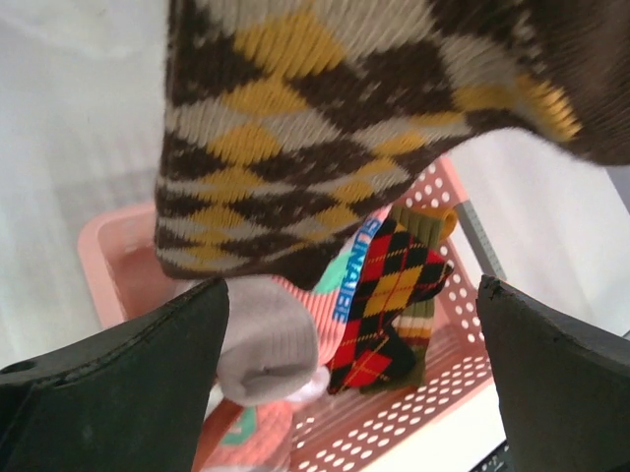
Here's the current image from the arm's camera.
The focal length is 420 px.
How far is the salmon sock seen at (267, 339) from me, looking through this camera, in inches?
11.8 inches.

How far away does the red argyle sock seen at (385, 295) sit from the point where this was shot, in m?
0.350 metres.

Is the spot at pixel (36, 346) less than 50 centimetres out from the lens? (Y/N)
Y.

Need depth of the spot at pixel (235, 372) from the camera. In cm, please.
30.1 centimetres.

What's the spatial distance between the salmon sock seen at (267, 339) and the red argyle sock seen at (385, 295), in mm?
107 millimetres.

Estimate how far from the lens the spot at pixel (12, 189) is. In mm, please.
325 millimetres.

